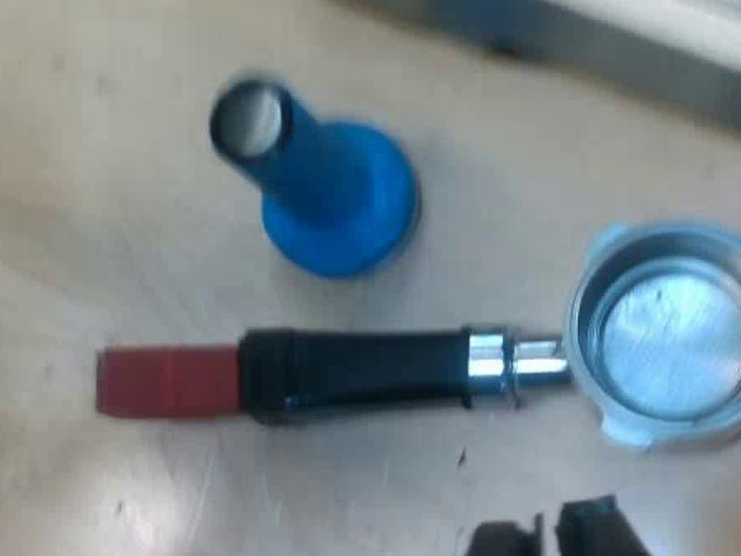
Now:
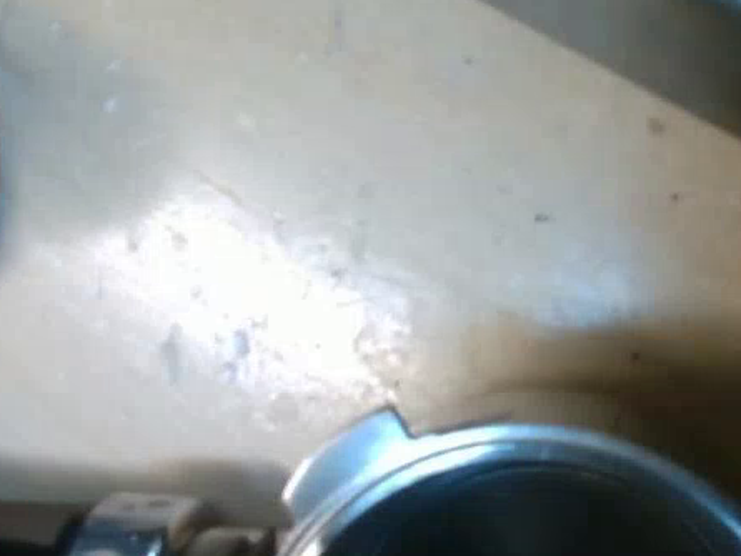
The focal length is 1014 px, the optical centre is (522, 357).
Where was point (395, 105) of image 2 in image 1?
[601, 168]
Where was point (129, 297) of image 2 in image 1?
[480, 256]
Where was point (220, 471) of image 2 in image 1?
[519, 330]
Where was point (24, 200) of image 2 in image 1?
[434, 220]
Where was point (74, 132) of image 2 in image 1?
[460, 190]
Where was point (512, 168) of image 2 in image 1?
[651, 188]
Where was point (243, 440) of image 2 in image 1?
[531, 314]
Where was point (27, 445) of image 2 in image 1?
[426, 328]
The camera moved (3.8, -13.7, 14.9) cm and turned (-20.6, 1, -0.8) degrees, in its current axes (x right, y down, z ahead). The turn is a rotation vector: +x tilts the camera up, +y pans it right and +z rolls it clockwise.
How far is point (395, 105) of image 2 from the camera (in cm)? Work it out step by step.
In image 1: (601, 168)
Lens distortion: small
Without the rotation = (601, 168) rotated by (20.6, -1, 0.8) degrees = (599, -254)
Disparity in y = -254 - 105 = -359 px
Pixels from centre = -254 - 357 = -611 px
Depth = (focal length · move down - pixels from centre · move ahead) / disparity = (1014 · (-13.7) - (-611) · 14.9) / (-359) = (-13891.8 - (-9103.9)) / (-359) = -4787.9 / (-359) = 13.3 cm
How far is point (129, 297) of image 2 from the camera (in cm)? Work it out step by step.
In image 1: (480, 256)
Lens distortion: small
Without the rotation = (480, 256) rotated by (20.6, -1, 0.8) degrees = (461, -145)
Disparity in y = -145 - 297 = -442 px
Pixels from centre = -145 - 357 = -502 px
Depth = (focal length · move down - pixels from centre · move ahead) / disparity = (1014 · (-13.7) - (-502) · 14.9) / (-442) = (-13891.8 - (-7479.8)) / (-442) = -6412 / (-442) = 14.5 cm
